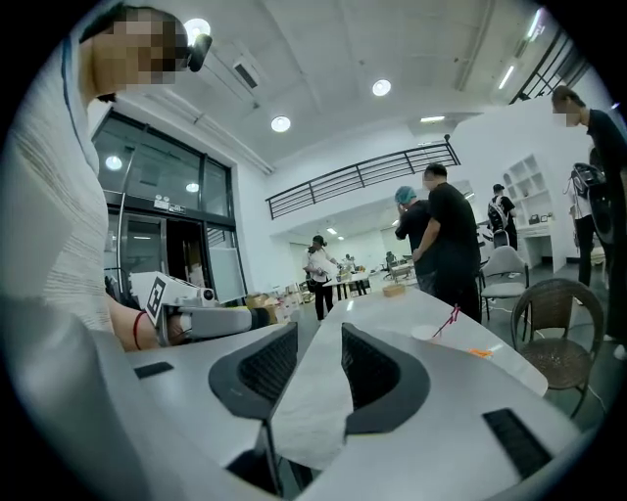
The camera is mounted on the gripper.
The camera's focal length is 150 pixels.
Query: Could you estimate how far point (273, 207) is from the camera?
Result: Along the camera's viewing axis, point (273, 207) is 4.46 metres out.
Query: what is distance between point (339, 207) and point (352, 289)
Result: The vector from point (339, 207) to point (352, 289) has a length of 2.11 metres.
Query: Point (224, 292) is how far from the camera?
Result: Point (224, 292) lies at roughly 2.82 metres from the camera.
Query: delta depth point (272, 185) vs point (196, 278)?
Result: The offset in depth of point (272, 185) relative to point (196, 278) is 1.98 metres.
Query: In this picture, how far from the camera is point (352, 289)?
Result: From the viewpoint of this photo, point (352, 289) is 3.32 metres away.
Query: In this picture, how far from the camera is point (296, 180)?
Result: The range from the camera to point (296, 180) is 4.26 metres.
